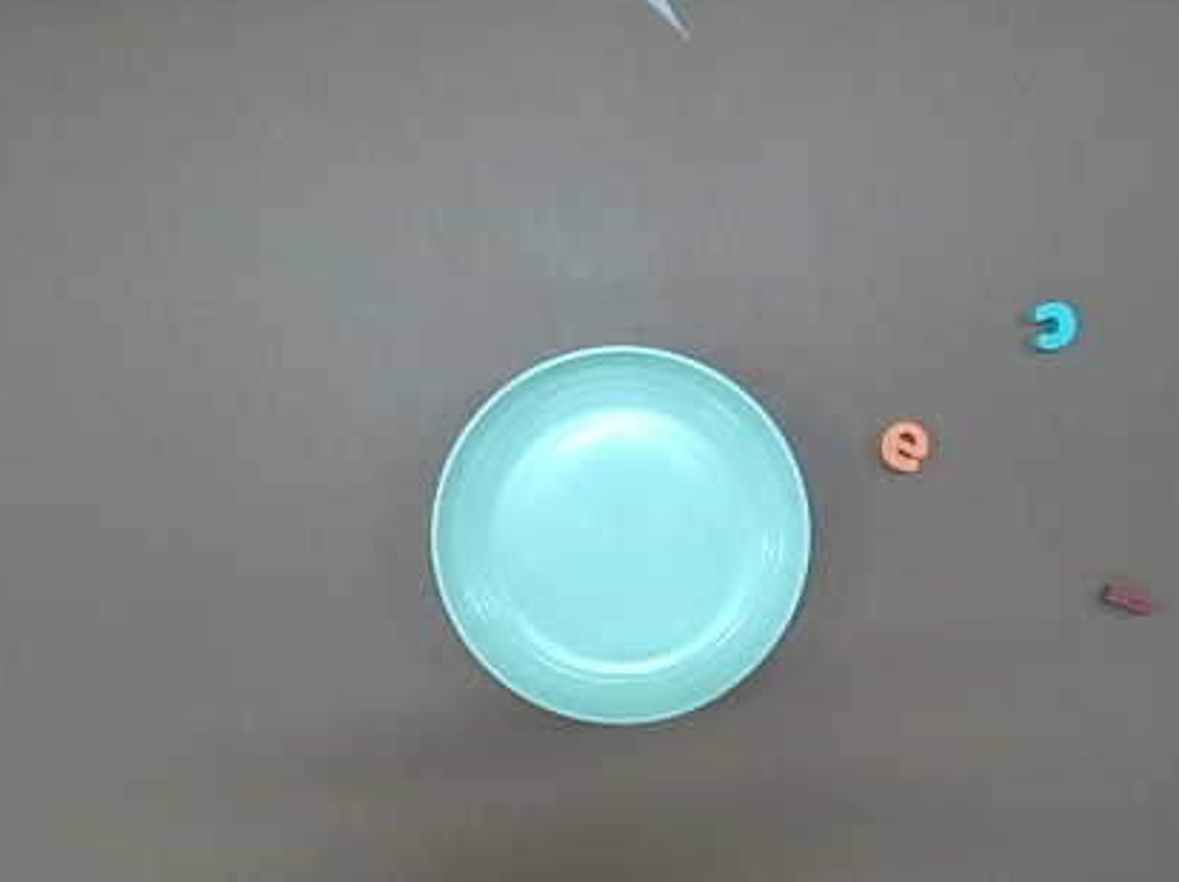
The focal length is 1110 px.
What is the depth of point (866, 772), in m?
0.62
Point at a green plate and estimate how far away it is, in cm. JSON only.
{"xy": [618, 518], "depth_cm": 59.5}
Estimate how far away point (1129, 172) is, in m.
0.58
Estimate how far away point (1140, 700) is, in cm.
62.3
